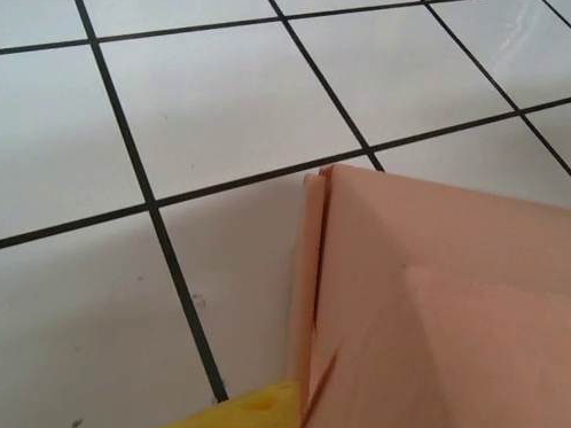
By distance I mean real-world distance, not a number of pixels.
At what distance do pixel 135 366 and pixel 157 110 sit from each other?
11.3 cm

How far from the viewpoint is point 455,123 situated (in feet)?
0.763

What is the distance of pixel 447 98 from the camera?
243mm

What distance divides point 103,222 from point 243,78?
100 mm

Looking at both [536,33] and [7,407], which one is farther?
[536,33]

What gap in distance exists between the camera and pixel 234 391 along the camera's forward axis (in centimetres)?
14.5

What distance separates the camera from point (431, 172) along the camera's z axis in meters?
0.210

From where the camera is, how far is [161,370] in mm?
146

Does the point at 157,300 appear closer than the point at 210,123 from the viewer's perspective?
Yes

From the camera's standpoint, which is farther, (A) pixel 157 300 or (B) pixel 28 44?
(B) pixel 28 44

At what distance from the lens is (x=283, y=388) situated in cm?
8.5

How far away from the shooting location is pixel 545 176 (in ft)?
0.725

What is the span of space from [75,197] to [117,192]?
15 mm

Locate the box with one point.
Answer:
(486, 351)

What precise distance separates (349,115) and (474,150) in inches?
2.57

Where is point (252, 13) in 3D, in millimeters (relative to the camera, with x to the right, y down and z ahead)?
(-18, -111, 257)

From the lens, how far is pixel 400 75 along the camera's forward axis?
0.247 metres

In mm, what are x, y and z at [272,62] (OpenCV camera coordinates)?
(-6, -77, 237)
